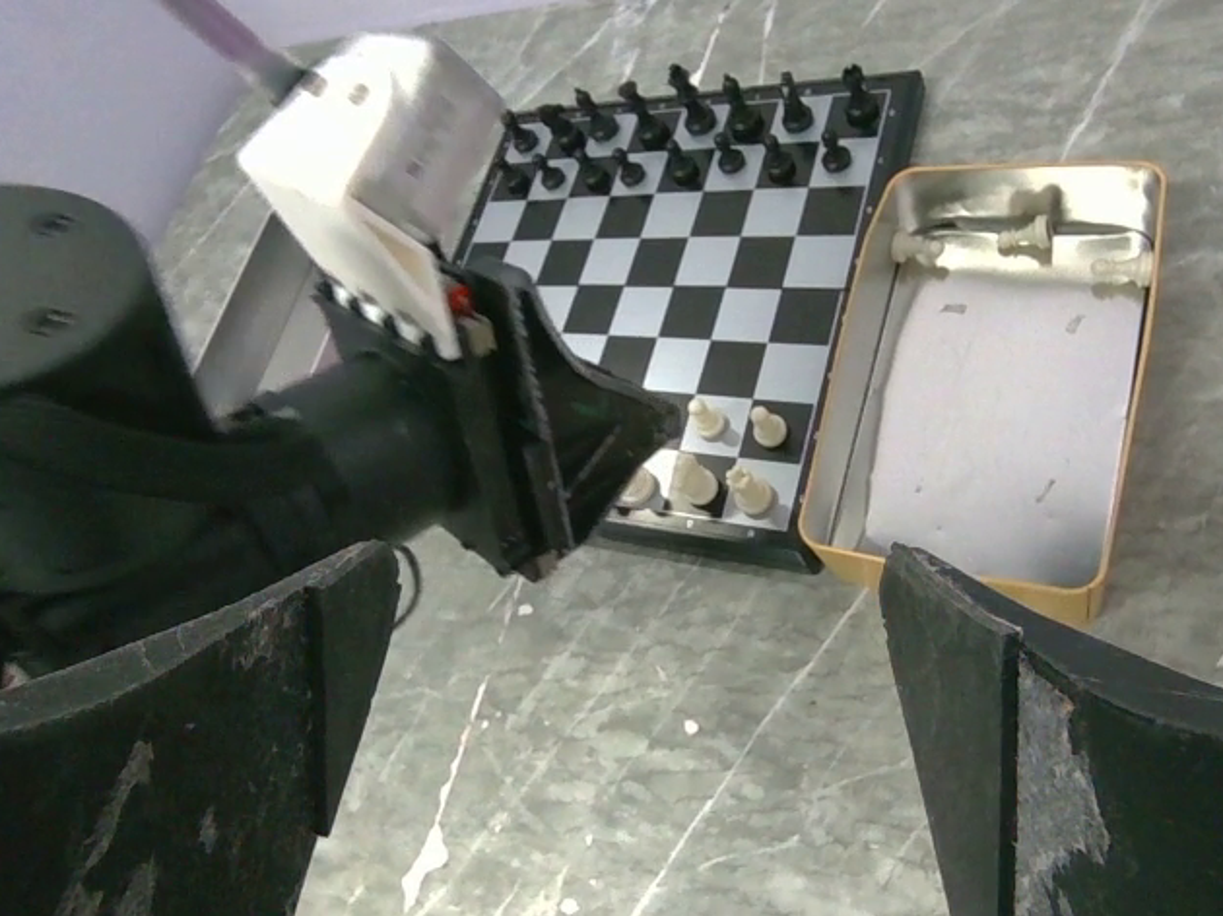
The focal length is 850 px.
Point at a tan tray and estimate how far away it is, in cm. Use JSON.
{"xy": [989, 359], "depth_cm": 39.1}
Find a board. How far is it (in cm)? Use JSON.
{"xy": [692, 272], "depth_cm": 46.5}
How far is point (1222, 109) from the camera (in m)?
0.40
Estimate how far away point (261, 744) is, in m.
0.10
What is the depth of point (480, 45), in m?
0.66
